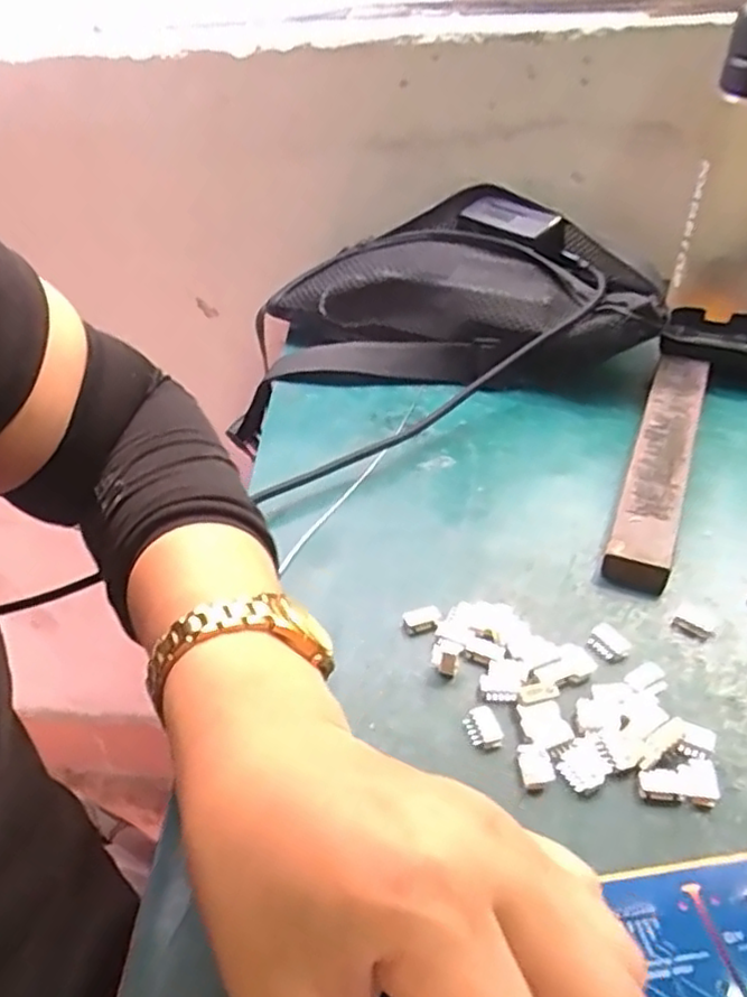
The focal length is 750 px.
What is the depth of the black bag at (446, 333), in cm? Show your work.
Endpoints: (228, 429), (665, 316)
Real span ≈ 31.6 cm
Span in pixels = √((665 - 228)² + (429 - 316)²) = 451 px
Depth = focal length × real span / span in pixels = 750 × 31.6 / 451 = 52.5 cm
